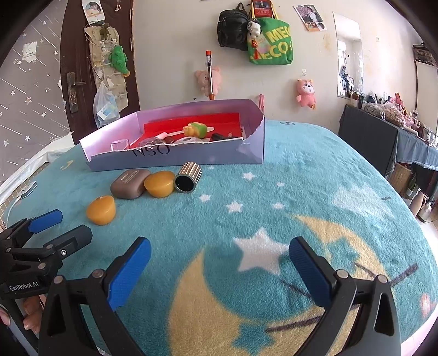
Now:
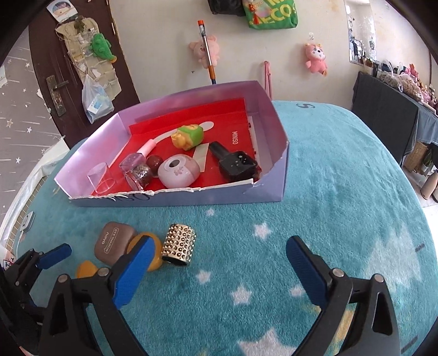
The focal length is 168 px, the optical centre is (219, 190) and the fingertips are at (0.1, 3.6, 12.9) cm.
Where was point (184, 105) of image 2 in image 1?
[191, 114]
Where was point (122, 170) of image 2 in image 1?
[142, 143]
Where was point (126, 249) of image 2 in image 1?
[143, 182]
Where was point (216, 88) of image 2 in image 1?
[218, 104]
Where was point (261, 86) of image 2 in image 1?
[253, 103]
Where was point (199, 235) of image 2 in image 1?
[202, 177]
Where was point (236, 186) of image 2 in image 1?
[231, 140]
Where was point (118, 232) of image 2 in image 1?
[138, 172]
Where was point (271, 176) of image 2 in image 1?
[254, 139]
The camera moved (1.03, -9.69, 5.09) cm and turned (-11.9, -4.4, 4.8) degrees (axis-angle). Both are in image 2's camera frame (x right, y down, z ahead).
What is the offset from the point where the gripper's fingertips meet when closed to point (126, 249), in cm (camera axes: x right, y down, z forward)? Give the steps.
Match in image 1: (143, 182)
Lens distortion: too large to triangulate
Estimated depth ≈ 13.4 cm
Right of the camera ≈ -8.7 cm
Down from the camera ≈ 5.6 cm
Offset = (right, down, depth) − fingertips = (-8.7, 5.6, 13.4) − (0.1, 3.6, 12.9) = (-8.8, 2.0, 0.5) cm
Between the fingers? no
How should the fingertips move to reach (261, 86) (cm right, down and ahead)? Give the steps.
Match in image 1: (253, 103)
Lens distortion: noticeable, but triangulation still works here
Corrected for the turn = (253, 103) rotated by (11.9, 4.4, -4.8) degrees = (263, 46)
Parallax in y = 46 − 86 = -40 px
Pixels from centre = 46 − 190 = -144 px
Depth = (focal length × move down − pixels from centre × move ahead) ÷ parallax = (168 × (-9.69) − (-144) × 5.09) ÷ (-40) = (-1627.92 − (-732.96)) ÷ (-40) = -894.96 ÷ (-40) = 22.4 cm
Right of the camera ≈ 6.6 cm
Down from the camera ≈ -16.4 cm
Offset = (right, down, depth) − fingertips = (6.6, -16.4, 22.4) − (0.1, 3.6, 12.9) = (6.5, -20.0, 9.5) cm
Between the fingers? no
